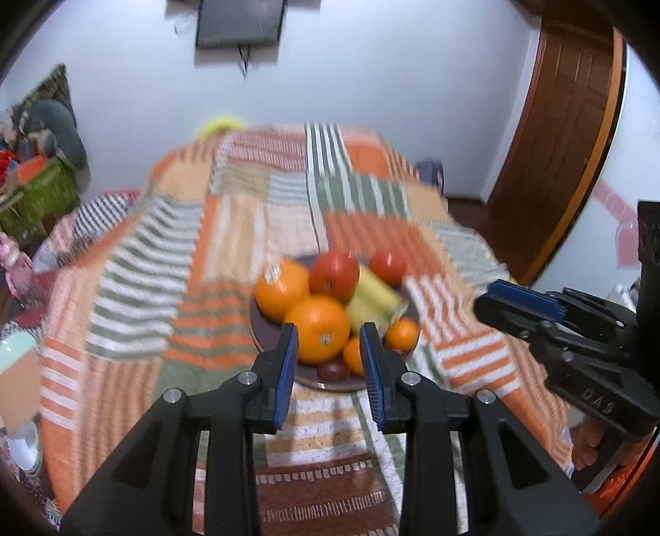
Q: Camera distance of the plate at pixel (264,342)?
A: Approximately 235 millimeters.
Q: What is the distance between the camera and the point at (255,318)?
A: Approximately 255 millimeters.
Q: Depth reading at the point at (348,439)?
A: Approximately 181 millimeters.
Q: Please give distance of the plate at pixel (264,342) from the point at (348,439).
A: Approximately 122 millimeters.
